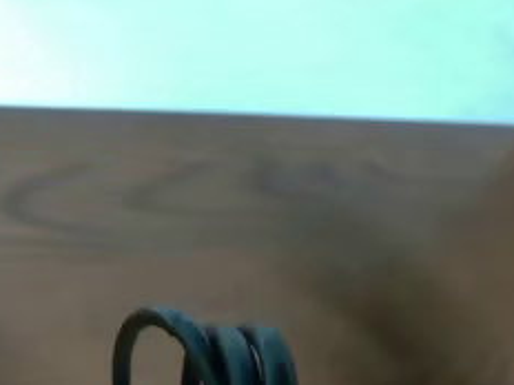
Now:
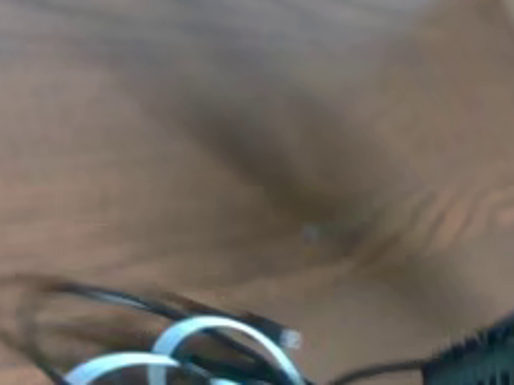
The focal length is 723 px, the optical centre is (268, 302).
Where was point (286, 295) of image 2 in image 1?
out of view
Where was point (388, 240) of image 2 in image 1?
[457, 379]
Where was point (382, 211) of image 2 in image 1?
[450, 355]
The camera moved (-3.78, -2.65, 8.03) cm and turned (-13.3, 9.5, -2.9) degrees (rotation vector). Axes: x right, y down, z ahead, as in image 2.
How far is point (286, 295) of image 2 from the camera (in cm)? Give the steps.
In image 1: out of view, so can't triangulate
Estimated depth ≈ 50.7 cm
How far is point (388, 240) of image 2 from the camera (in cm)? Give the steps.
In image 1: (457, 379)
Lens distortion: small
Corrected for the turn = (457, 379) rotated by (13.3, -9.5, 2.9) degrees = (333, 217)
Disparity in x = 333 - 388 = -55 px
Pixels from centre = 333 - 268 = 65 px
Depth = (focal length · move right - pixels from centre · move ahead) / disparity = (723 · (-3.78) - 65 · 8.03) / (-55) = (-2732.94 - 521.95) / (-55) = -3254.89 / (-55) = 59.2 cm
